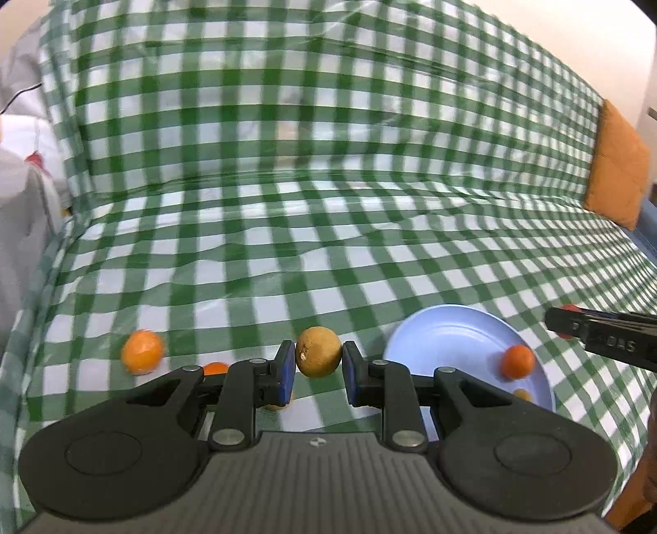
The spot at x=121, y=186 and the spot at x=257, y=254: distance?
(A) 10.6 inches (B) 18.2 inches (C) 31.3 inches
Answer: A
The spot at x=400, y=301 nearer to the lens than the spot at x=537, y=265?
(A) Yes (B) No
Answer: A
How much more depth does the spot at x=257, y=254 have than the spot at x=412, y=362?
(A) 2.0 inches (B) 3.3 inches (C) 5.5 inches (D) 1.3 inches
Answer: B
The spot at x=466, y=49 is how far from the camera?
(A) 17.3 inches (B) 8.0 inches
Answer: A
